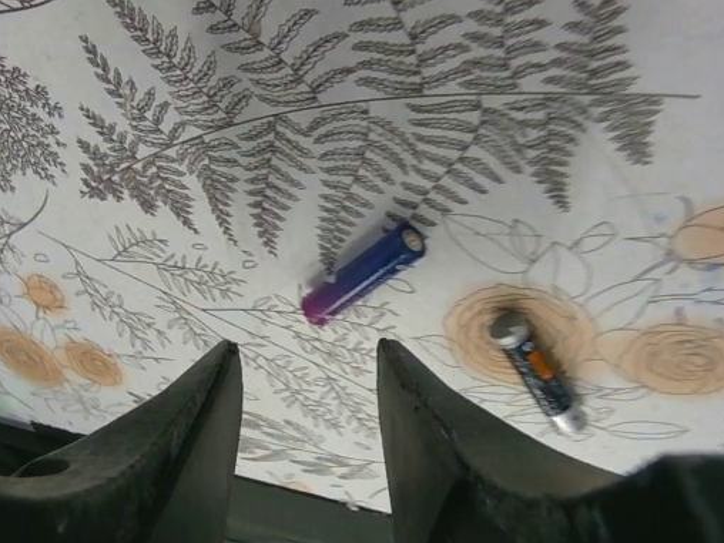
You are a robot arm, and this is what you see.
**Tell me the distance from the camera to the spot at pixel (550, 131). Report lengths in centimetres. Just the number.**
13.5

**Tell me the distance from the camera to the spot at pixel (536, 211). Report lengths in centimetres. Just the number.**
14.9

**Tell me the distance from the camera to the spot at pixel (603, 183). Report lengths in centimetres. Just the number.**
14.0

